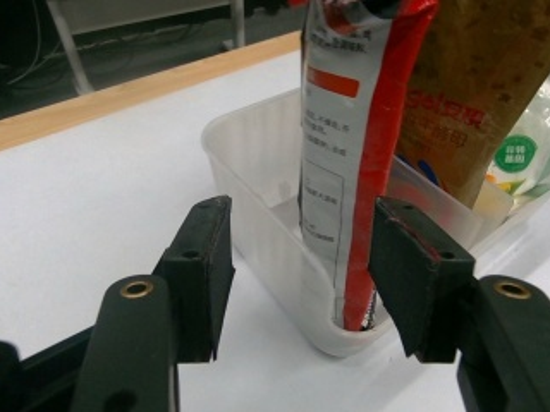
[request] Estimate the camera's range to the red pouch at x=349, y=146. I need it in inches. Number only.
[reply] 4.6
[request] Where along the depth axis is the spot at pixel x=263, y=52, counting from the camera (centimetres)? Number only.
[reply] 51.9
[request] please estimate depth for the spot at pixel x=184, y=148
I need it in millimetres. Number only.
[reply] 347
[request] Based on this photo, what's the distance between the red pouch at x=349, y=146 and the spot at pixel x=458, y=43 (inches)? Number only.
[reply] 4.7
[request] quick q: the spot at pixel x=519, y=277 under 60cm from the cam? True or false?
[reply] True
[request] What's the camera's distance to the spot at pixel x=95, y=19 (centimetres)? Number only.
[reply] 146.0
